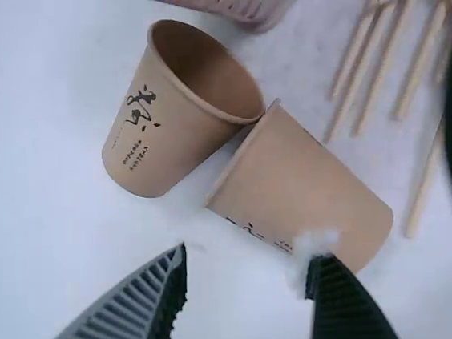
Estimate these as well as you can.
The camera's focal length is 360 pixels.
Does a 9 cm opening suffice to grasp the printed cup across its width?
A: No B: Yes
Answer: B
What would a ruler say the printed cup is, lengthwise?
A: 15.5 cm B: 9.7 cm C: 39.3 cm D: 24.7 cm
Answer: B
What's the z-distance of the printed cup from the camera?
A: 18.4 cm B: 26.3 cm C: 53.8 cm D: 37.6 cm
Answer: A
